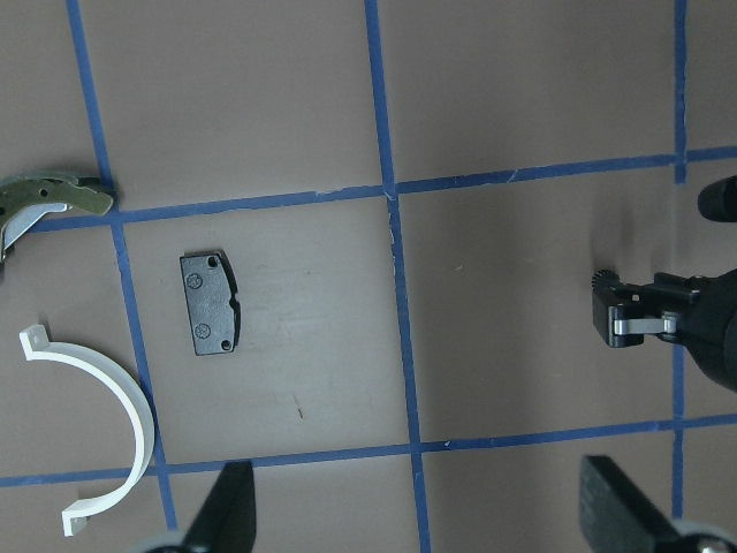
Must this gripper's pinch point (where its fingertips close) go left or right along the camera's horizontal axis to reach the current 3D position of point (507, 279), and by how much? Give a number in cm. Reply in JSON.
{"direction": "right", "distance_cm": 10.5}

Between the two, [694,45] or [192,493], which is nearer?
[694,45]

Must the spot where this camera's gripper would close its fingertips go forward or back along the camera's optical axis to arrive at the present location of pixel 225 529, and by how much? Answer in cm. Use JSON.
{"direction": "back", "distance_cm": 4.3}

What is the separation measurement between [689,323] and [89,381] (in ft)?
1.58

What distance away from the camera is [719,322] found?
11.36 inches

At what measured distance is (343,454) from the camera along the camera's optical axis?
1.632 feet

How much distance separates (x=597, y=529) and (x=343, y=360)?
0.35 m

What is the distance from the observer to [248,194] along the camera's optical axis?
454 millimetres

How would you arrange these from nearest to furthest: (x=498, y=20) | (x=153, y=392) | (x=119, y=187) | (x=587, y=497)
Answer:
(x=587, y=497)
(x=498, y=20)
(x=119, y=187)
(x=153, y=392)

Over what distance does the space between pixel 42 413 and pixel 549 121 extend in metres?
0.52

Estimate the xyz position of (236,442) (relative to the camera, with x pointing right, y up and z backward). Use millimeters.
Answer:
(-126, -153, -497)

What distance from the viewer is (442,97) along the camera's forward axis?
1.433 ft

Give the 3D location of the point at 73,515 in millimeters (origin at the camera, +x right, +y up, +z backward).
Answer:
(-276, -219, -491)

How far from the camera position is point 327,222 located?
1.500ft

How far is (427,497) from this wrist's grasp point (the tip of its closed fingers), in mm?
377

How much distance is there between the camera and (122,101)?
441 millimetres

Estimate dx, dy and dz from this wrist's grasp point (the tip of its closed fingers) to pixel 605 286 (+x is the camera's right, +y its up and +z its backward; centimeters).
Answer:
(16.9, 5.2, -25.4)

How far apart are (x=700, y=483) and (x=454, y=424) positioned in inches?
9.39

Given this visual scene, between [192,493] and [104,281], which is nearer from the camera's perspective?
[104,281]

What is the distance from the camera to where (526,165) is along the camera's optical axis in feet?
1.46

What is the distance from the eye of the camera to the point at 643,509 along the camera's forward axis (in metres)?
0.12

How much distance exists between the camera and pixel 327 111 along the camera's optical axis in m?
0.44

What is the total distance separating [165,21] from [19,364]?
33.0 cm

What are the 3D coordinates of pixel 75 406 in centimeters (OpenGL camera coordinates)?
(-27.4, -11.8, -49.3)

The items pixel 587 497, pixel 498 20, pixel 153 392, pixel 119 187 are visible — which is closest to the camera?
pixel 587 497

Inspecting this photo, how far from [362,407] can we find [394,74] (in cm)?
29.0

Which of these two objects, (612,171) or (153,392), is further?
(153,392)
